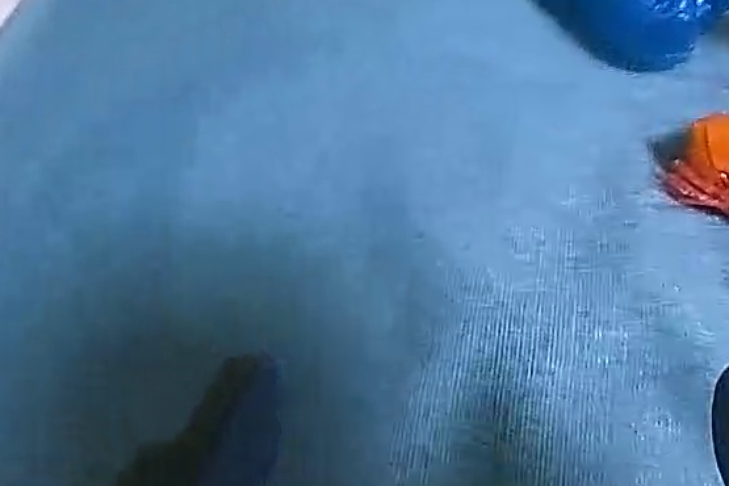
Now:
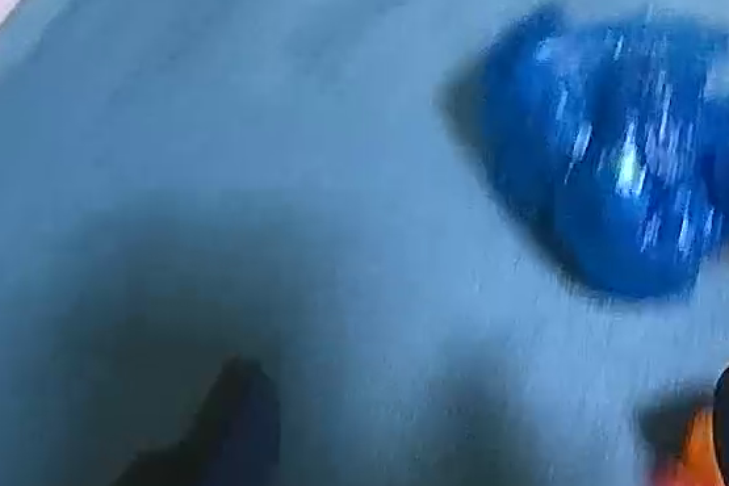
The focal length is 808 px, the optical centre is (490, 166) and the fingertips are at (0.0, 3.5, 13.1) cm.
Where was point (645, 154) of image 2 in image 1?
out of view
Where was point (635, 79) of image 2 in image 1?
out of view
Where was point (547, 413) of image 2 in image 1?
[579, 139]
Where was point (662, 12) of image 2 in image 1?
out of view
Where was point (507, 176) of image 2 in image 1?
out of view
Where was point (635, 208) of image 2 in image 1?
out of view
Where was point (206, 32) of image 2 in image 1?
out of view
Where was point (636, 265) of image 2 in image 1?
[645, 26]
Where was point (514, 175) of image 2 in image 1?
out of view
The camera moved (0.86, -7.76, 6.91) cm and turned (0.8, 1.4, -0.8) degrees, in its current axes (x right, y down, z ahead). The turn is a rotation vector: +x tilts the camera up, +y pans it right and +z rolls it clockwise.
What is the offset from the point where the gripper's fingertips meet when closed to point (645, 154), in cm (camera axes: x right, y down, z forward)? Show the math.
Same point in image 1: out of view, so can't triangulate
Estimated depth ≈ 23.3 cm
Right of the camera = (x - centre x) * depth / focal length = (645 - 490) * 23.3 / 808 = 4.5 cm
Down from the camera = (y - centre y) * depth / focal length = (154 - 166) * 23.3 / 808 = -0.3 cm
Offset = (right, down, depth) - fingertips = (4.5, -0.3, 23.3) - (0.0, 3.5, 13.1) = (4.5, -3.8, 10.2) cm
Would the fingertips close on that exact spot? no
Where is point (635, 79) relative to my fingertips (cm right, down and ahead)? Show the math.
Same point in image 1: out of view, so can't triangulate
Estimated depth ≈ 24.4 cm
Right of the camera = (x - centre x) * depth / focal length = (635 - 490) * 24.4 / 808 = 4.4 cm
Down from the camera = (y - centre y) * depth / focal length = (79 - 166) * 24.4 / 808 = -2.6 cm
Offset = (right, down, depth) - fingertips = (4.4, -2.6, 24.4) - (0.0, 3.5, 13.1) = (4.4, -6.1, 11.3) cm
Would the fingertips close on that exact spot? no
